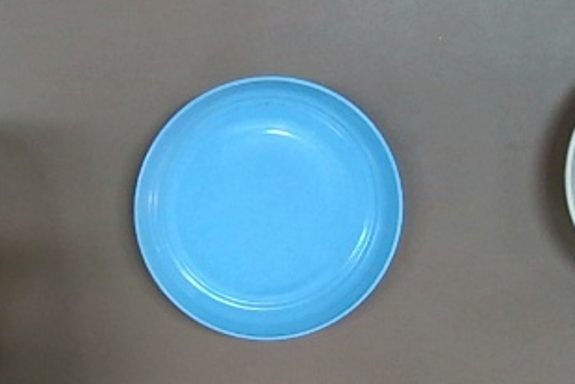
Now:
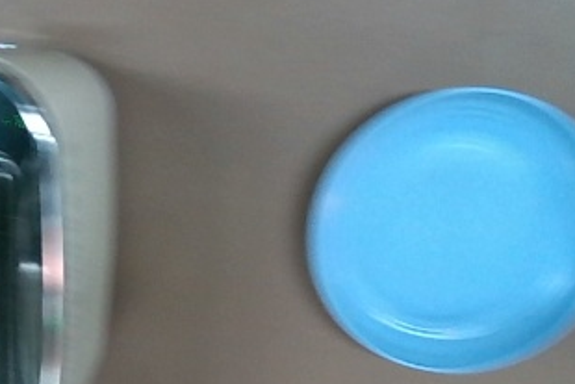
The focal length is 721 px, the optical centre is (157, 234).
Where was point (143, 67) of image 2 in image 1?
out of view
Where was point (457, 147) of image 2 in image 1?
[249, 134]
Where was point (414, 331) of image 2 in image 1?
[251, 306]
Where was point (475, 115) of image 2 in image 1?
[256, 104]
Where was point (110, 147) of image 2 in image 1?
out of view
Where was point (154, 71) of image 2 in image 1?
out of view
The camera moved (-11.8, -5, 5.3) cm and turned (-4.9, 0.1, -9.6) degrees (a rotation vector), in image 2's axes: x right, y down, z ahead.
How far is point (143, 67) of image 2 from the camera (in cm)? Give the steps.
In image 1: out of view, so can't triangulate
Depth ≈ 49.5 cm
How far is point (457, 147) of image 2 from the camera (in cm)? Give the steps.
In image 1: (249, 134)
Lens distortion: small
With the camera's turn undone = (249, 134) rotated by (4.9, -0.1, 9.6) degrees = (270, 88)
Shift in x = 270 - 457 = -187 px
Pixels from centre = 270 - 157 = 113 px
Depth = (focal length * move right - pixels from centre * move ahead) / shift = (721 * (-11.8) - 113 * 5.3) / (-187) = (-8507.8 - 598.9) / (-187) = -9106.7 / (-187) = 48.7 cm
